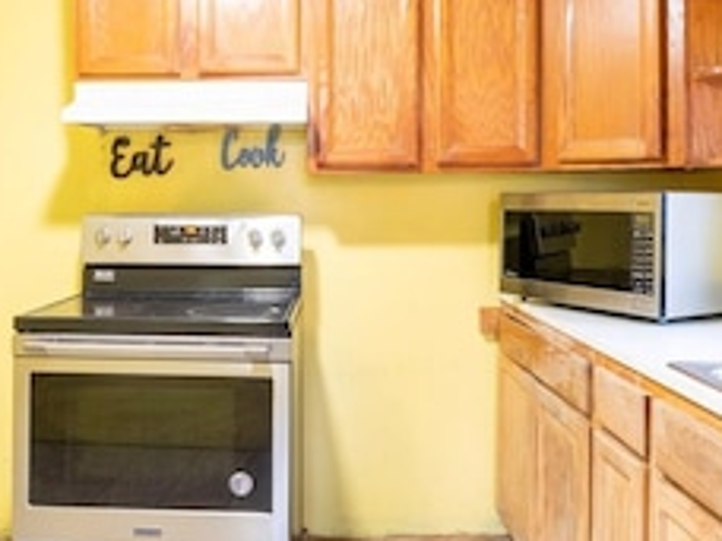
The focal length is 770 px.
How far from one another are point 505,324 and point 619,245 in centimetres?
58

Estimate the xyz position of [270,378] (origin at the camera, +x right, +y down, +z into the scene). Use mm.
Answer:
(-252, 275, 2084)

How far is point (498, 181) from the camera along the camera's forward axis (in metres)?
2.85

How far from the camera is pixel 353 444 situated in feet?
9.44

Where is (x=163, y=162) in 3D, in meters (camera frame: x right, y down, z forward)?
(-0.73, -0.40, 2.72)

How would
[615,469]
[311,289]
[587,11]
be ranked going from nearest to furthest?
[615,469], [587,11], [311,289]

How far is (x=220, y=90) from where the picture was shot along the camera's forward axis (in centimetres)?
240

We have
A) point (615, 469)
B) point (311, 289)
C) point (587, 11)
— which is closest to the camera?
point (615, 469)

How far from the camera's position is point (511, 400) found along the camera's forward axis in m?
2.69

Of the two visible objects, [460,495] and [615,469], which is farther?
[460,495]

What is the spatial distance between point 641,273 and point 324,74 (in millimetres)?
1125

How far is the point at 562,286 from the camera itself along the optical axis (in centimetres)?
243

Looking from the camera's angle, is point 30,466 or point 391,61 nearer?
point 30,466

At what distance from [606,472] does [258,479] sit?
874mm

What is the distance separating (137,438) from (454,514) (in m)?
1.31

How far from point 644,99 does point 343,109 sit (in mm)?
904

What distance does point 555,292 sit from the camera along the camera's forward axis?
2.45m

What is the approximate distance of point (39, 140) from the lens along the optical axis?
2690 mm

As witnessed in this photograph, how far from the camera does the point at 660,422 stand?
164cm

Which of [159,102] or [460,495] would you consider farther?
[460,495]

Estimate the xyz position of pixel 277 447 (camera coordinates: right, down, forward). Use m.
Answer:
(-0.23, 0.46, 2.09)

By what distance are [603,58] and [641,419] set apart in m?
1.15

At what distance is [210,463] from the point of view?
211 centimetres
